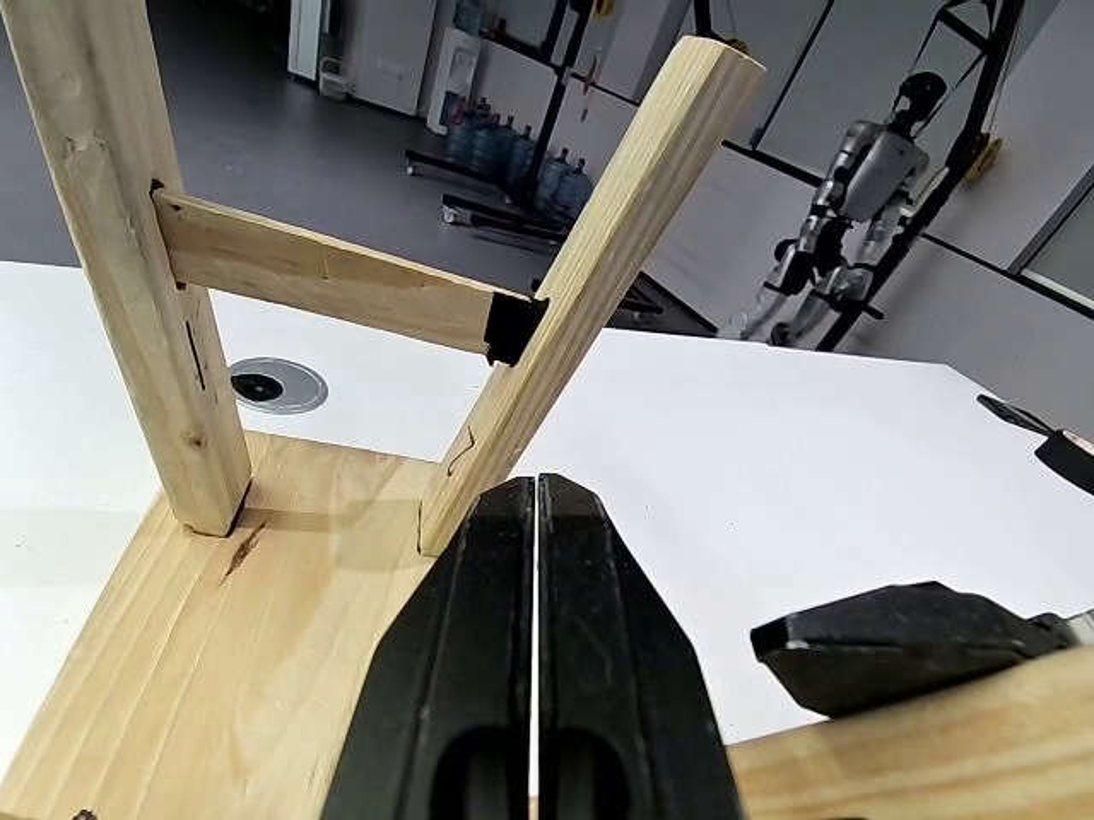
**Question:** Distance of the crossbar from the lens in inches? Number only.
**Answer:** 6.4

**Question:** need width of the crossbar
Give it in inches. Number only.
**Answer:** 1.0

